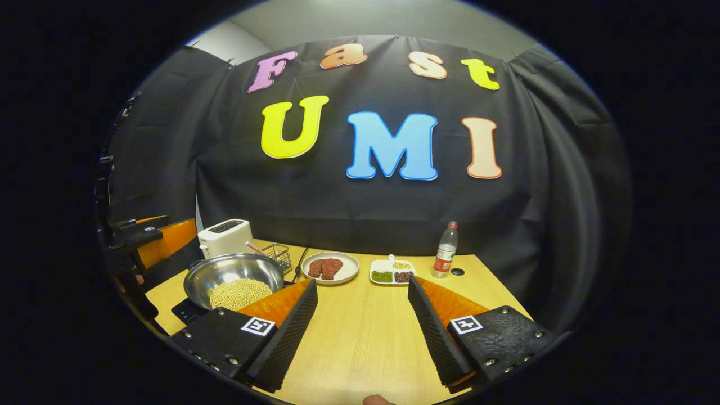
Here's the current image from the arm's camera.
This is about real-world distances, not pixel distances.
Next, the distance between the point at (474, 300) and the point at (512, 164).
~63.4 centimeters
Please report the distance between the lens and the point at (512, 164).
56.1 centimeters or so.
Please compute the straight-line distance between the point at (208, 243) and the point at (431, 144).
Close to 88.3 centimeters.
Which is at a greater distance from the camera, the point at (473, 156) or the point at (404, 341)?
It's the point at (473, 156).
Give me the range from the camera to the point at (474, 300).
39.5 centimeters, roughly.
